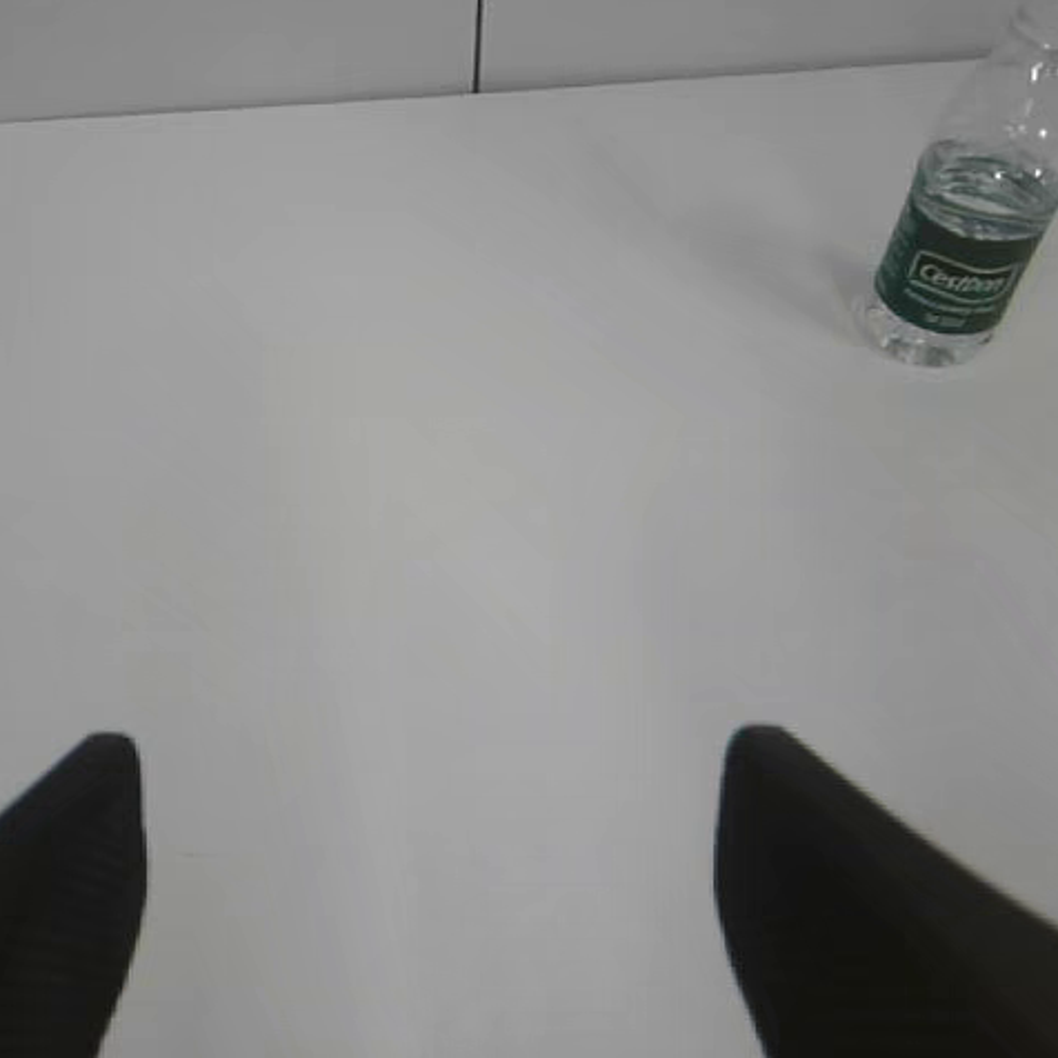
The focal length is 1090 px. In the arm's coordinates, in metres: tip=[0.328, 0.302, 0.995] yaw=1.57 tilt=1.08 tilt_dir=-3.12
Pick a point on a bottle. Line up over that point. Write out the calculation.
Bottle: pixel (996, 167)
Where the gripper would land: below the picture
Offset right in the picture ≈ 0.233 m
Offset up in the picture ≈ 0.350 m
Picture right, in the arm's axes = (cos(yaw), sin(yaw)) = (cos(1.57), sin(1.57)) = (0.001, 1.000)
Picture up, in the arm's axes = (-sin(yaw), cos(yaw)) = (-1.000, 0.001)
Move = offset right × picture right + offset up × picture up = 0.233 × (0.001, 1.000) + 0.350 × (-1.000, 0.001) = (-0.350, 0.233) m
New position = tip + move = (0.328, 0.302) + (-0.350, 0.233) = (-0.022, 0.535) m
Distance to move = √((-0.350)² + 0.233²) = 0.420 m
Already lined up (within 0.02 m)? 0.420 ≥ 0.02, so no
